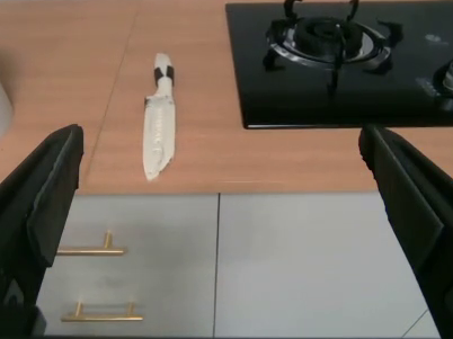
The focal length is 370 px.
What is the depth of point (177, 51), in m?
0.656
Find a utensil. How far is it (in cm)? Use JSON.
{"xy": [159, 121], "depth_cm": 49.8}
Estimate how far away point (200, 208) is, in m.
0.476
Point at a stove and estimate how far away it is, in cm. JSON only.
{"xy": [352, 64], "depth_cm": 61.5}
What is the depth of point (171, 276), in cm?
62.5
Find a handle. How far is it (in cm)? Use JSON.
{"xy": [106, 250], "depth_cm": 52.3}
